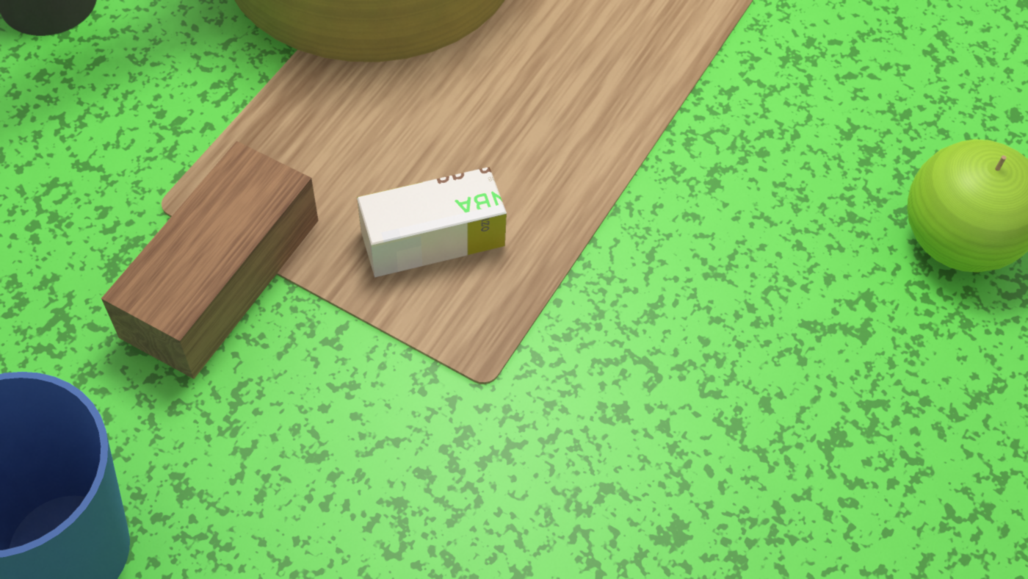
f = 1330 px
Prompt: Determine whether the block at column 212, row 259 is located at a distance greater than 2m from the camera.
(A) No
(B) Yes
Response: A

Prompt: Tell me how far into the scene the box at column 432, row 221 sits, measured from the camera.
(A) 1.47m
(B) 0.71m
(C) 0.34m
(D) 0.17m
Response: B

Prompt: If you measured straight from the block at column 212, row 259 to the box at column 432, row 221 with a ruler, what would you get?
(A) 0.39m
(B) 0.12m
(C) 0.21m
(D) 0.72m
Response: B

Prompt: Could you estimate how far the spot at pixel column 120, row 549 is from the camera?
(A) 1.12m
(B) 0.35m
(C) 0.62m
(D) 0.19m
Response: C

Prompt: Is the spot at pixel column 281, row 224 less than 0.3m from the camera?
(A) No
(B) Yes
Response: A

